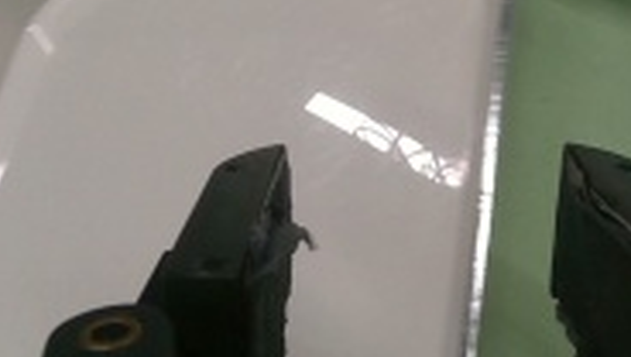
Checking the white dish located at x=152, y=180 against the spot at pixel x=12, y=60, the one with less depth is the white dish located at x=152, y=180.
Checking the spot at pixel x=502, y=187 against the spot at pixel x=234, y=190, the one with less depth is the spot at pixel x=234, y=190.
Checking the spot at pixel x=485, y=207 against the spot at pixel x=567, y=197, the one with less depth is the spot at pixel x=567, y=197.
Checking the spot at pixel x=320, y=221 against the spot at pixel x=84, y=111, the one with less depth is the spot at pixel x=320, y=221.
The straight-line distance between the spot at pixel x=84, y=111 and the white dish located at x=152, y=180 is 0.034 meters.
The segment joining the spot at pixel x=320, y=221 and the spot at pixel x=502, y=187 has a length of 0.039 meters.
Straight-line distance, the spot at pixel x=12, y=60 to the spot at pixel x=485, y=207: 0.148 meters.
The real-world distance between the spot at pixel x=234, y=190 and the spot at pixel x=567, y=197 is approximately 0.042 meters.
